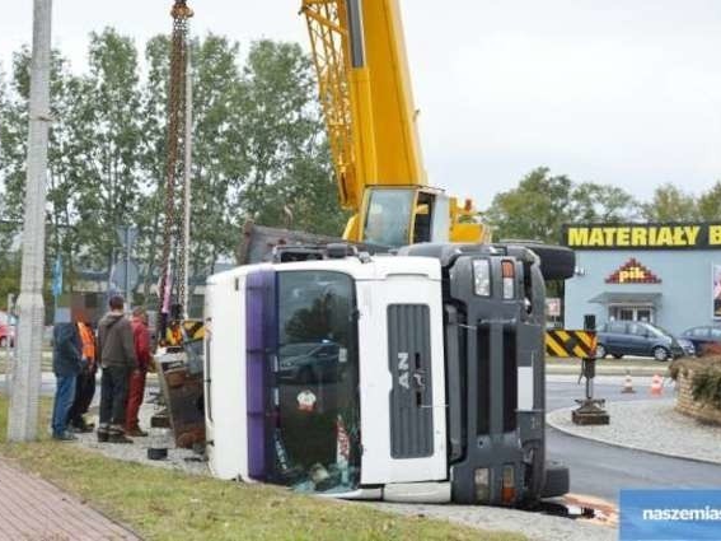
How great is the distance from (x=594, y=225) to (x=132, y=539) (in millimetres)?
53738

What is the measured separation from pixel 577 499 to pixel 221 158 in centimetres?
4362

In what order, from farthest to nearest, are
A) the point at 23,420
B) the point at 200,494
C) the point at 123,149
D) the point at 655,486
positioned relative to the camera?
the point at 123,149 > the point at 23,420 > the point at 655,486 > the point at 200,494

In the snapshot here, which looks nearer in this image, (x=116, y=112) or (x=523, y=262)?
(x=523, y=262)

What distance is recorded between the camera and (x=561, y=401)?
79.1 feet

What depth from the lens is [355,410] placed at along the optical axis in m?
9.97

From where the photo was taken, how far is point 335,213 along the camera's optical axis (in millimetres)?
55039

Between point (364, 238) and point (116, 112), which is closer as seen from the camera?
point (364, 238)

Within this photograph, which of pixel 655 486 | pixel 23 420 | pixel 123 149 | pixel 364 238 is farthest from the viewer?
pixel 123 149

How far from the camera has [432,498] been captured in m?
10.1

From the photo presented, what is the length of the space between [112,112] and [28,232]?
40588 mm

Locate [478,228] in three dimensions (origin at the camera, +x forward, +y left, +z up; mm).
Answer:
(17928, -1730, 614)

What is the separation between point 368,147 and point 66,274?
125 ft

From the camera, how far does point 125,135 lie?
53.9 meters

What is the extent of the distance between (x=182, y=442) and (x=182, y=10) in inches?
411

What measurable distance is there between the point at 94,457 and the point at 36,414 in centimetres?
227

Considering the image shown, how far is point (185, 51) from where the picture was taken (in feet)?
81.0

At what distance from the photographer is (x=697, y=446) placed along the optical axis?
1578 cm

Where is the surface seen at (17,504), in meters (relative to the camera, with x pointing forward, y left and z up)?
(9.65, 2.70, -1.84)

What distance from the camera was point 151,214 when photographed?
52583 mm

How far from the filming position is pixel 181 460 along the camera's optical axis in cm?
1317

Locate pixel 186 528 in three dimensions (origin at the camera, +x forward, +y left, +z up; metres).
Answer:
(8.24, 1.17, -1.73)

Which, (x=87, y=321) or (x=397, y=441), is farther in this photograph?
(x=87, y=321)
